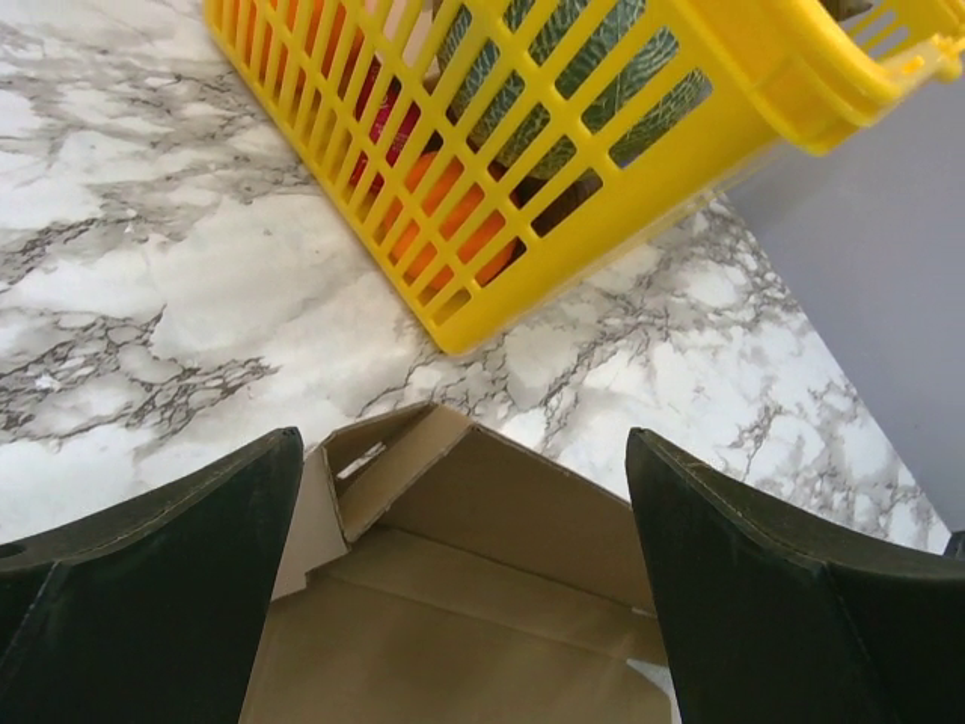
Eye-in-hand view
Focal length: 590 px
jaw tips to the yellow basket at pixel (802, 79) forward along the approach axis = 7.3 centimetres.
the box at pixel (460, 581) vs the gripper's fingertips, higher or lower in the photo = Lower.
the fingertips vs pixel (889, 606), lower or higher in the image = Higher.
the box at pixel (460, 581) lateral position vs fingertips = Left 0.7 centimetres.
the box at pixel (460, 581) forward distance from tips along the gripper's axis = 2.6 centimetres.
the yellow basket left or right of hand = Right.
